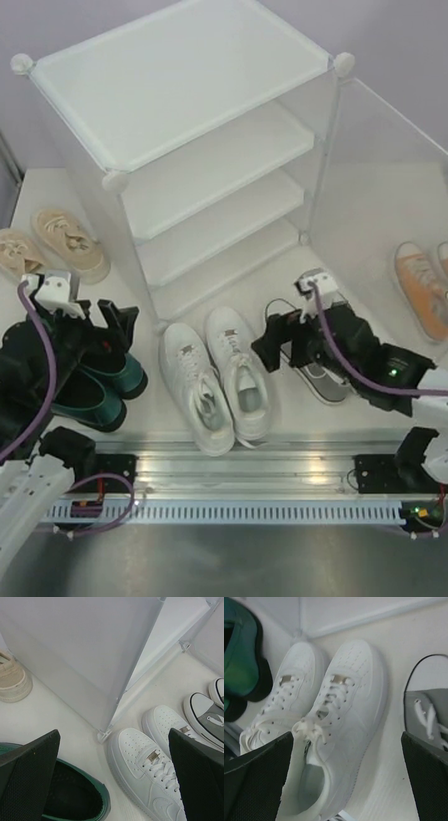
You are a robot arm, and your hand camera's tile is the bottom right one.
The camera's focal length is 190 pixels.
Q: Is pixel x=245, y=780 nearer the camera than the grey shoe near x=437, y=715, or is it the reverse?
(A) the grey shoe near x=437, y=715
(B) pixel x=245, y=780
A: B
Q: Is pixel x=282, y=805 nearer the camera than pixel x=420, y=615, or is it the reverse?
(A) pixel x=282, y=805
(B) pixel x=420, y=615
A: A
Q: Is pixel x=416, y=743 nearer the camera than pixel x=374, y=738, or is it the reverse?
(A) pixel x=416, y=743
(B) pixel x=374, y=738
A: A
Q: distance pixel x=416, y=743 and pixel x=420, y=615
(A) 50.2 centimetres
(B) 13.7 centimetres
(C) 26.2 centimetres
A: C
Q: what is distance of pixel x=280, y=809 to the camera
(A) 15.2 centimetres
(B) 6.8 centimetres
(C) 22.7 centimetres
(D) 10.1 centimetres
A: C
